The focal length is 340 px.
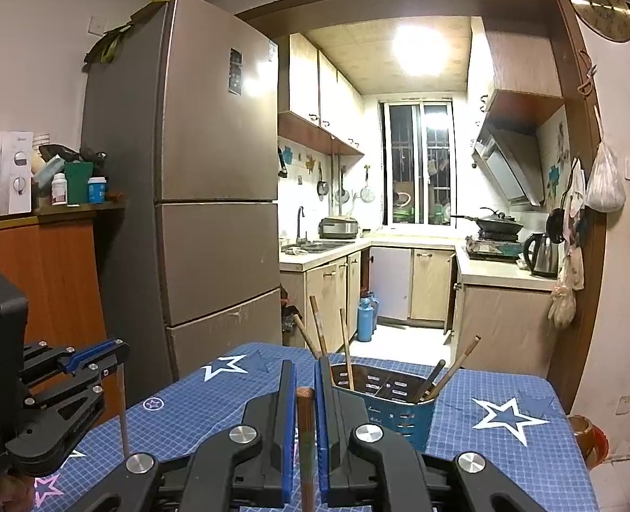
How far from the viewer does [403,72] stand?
2.68 m

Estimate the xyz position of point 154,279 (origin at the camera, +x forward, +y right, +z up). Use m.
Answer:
(0.895, -0.464, -0.064)

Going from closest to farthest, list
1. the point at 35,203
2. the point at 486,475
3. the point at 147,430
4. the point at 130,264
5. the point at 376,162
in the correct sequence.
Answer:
the point at 486,475 < the point at 147,430 < the point at 35,203 < the point at 130,264 < the point at 376,162

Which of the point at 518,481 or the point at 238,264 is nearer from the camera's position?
the point at 518,481

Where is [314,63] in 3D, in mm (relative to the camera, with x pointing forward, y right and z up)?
(2161, 6, 1407)

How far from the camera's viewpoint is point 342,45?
7.248 ft

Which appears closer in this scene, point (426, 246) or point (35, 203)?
point (35, 203)

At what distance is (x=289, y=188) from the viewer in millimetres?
2743

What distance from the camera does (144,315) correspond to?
94.2 cm

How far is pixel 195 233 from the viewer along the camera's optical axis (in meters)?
0.95

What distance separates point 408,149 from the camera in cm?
339.8

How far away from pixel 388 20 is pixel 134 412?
2.42 metres

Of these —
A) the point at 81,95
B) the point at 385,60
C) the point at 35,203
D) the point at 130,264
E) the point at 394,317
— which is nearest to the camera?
the point at 35,203

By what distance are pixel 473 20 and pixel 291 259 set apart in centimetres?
186.7

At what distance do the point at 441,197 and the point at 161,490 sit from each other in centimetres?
362.9

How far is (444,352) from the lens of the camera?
2424 millimetres

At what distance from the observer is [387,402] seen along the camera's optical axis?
347 millimetres

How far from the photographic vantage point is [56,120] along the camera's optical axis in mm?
967

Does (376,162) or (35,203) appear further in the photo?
(376,162)

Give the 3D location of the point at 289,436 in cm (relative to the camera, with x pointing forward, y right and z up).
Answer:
(8.2, -0.7, -4.9)

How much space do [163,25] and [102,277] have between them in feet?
2.96

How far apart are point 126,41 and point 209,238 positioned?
824 millimetres

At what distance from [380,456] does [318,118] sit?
2402 mm
